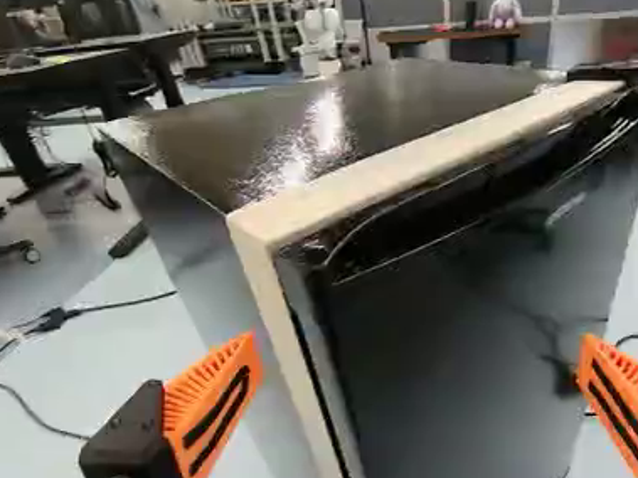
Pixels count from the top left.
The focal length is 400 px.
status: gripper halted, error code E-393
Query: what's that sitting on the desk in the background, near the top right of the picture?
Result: it looks like a pink stuffed toy.
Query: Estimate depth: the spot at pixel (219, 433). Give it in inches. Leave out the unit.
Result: 6
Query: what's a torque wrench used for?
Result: it's used to tighten bolts or nuts to a specific torque.
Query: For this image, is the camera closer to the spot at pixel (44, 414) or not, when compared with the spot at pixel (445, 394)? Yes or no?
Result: no
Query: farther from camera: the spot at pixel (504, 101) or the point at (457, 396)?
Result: spot at pixel (504, 101)
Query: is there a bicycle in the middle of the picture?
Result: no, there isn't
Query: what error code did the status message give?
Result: E-393
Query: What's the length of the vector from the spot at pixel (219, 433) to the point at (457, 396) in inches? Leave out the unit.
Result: 9
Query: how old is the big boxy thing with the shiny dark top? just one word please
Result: unknown
